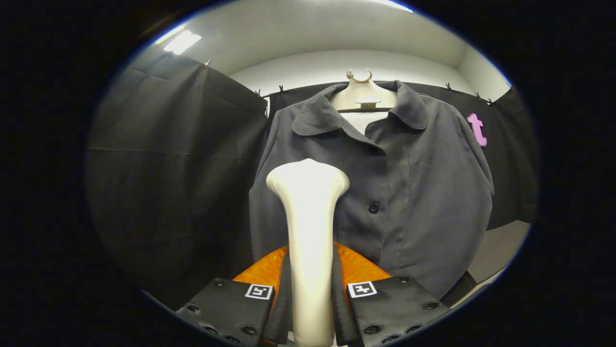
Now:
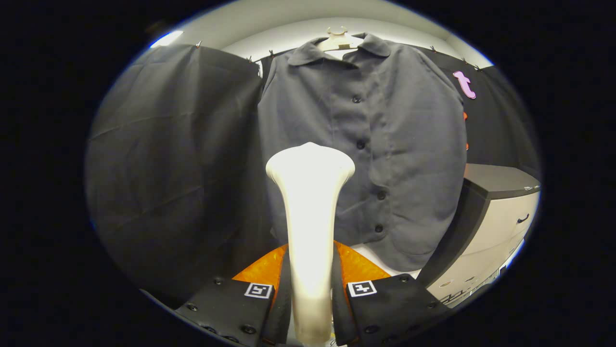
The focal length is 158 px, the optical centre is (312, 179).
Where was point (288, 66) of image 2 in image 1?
[292, 135]
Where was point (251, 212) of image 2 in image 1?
[240, 262]
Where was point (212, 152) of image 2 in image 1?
[204, 201]
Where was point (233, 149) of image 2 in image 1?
[227, 200]
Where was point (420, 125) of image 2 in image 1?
[439, 237]
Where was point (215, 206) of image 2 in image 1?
[203, 254]
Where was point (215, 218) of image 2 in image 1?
[203, 264]
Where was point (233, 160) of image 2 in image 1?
[226, 211]
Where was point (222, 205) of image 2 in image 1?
[210, 254]
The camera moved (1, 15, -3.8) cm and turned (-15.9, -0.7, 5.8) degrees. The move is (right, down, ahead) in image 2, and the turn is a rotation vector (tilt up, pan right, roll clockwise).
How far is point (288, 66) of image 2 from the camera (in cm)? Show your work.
Match in image 1: (292, 135)
Lens distortion: too large to triangulate
Depth by eye ≈ 28.4 cm
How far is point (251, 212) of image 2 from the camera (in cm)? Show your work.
Match in image 1: (240, 262)
Lens distortion: too large to triangulate
Depth by eye ≈ 98.4 cm
